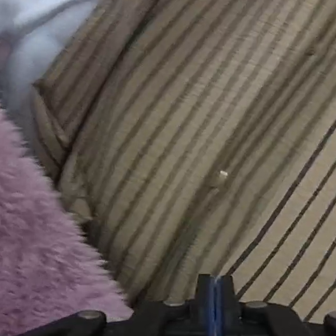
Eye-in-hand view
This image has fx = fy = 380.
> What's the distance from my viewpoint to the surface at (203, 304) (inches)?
4.0 inches
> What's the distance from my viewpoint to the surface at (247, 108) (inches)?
8.6 inches
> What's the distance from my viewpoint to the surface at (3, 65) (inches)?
12.3 inches
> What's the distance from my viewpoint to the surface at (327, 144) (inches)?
7.9 inches
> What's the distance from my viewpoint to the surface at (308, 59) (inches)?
8.5 inches
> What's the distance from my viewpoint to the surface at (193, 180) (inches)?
8.7 inches
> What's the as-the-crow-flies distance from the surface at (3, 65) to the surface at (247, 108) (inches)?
8.7 inches
